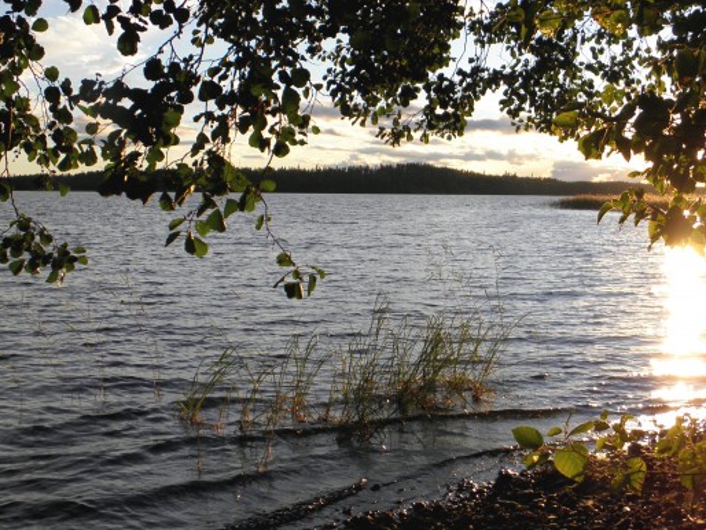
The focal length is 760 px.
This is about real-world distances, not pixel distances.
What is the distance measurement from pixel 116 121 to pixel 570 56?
6.30m

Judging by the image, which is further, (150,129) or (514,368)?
(514,368)

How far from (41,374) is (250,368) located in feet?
14.3

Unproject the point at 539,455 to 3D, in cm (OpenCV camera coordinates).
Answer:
(71, 73, 290)

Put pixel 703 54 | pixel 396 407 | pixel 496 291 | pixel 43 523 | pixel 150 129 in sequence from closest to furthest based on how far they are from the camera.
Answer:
1. pixel 703 54
2. pixel 150 129
3. pixel 43 523
4. pixel 396 407
5. pixel 496 291

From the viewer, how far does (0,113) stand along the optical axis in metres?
5.09

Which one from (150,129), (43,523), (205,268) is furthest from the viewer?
(205,268)

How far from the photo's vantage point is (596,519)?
313 inches

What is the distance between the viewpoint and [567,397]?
15035 millimetres

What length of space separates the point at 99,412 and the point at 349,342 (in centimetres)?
696

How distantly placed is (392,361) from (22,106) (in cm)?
1124

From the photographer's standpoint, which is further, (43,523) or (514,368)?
(514,368)

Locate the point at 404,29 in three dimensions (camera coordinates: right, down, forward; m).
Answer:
(0.27, -1.22, 3.88)

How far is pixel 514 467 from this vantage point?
1082 centimetres

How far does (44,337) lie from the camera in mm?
20482

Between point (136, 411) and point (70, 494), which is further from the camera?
point (136, 411)

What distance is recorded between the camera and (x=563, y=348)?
64.9ft

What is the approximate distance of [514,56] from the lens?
8690 millimetres

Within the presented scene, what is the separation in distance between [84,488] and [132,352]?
8506 mm

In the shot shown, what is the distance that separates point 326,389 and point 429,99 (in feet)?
31.2

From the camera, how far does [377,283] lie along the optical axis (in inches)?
1220

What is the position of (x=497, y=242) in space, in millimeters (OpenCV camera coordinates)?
(11123, -1741, 57527)

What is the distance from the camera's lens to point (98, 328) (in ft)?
71.2
